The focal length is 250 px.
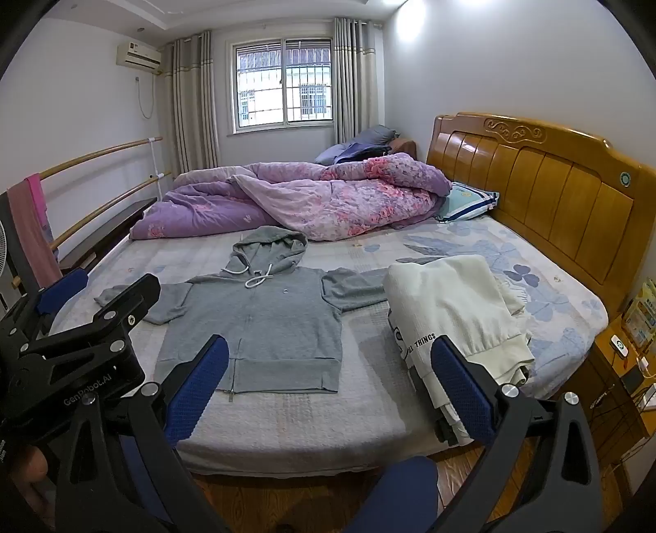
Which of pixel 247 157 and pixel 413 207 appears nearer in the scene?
pixel 413 207

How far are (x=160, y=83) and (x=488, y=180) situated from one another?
13.531 ft

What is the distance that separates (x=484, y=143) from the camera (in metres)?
1.123

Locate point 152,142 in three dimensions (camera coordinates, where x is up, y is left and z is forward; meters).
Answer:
(1.622, 2.170, 2.404)

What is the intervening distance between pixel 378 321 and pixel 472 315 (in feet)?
0.839

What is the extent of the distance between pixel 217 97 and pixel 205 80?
326mm

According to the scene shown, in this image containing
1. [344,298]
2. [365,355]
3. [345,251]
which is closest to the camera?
[365,355]

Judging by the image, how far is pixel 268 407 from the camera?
1.282ft

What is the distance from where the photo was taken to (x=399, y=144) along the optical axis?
2337mm

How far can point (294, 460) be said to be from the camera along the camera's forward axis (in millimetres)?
330

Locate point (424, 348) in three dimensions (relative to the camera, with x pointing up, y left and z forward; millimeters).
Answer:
(-115, -151, 360)

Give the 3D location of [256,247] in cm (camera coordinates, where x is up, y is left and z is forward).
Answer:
(9.0, 24.5, 90.2)

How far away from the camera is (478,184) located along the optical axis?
1.213 m

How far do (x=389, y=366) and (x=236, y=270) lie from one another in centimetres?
54.0

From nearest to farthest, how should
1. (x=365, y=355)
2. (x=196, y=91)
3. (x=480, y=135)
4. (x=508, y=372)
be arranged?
(x=508, y=372)
(x=365, y=355)
(x=480, y=135)
(x=196, y=91)

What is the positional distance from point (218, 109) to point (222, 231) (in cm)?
283.2

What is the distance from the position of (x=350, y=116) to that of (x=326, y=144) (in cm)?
50.3

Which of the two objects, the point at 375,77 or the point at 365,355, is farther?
the point at 375,77

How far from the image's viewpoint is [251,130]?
9.812 feet

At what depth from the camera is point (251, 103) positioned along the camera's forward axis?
2.876 metres

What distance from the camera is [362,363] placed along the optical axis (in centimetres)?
47.1

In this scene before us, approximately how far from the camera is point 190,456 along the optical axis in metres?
0.317

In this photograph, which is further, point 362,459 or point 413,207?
point 413,207
